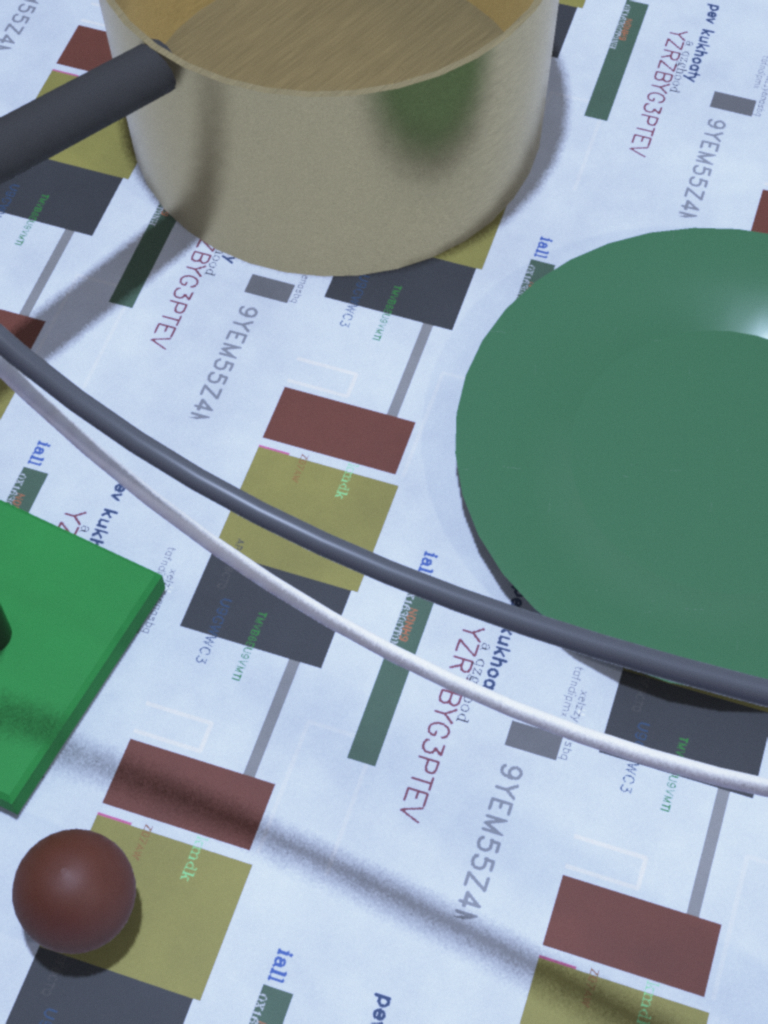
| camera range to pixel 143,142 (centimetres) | 76.2 |
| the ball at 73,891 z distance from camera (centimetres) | 58.6 |
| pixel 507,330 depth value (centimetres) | 73.6 |
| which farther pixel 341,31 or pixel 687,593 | pixel 341,31 |
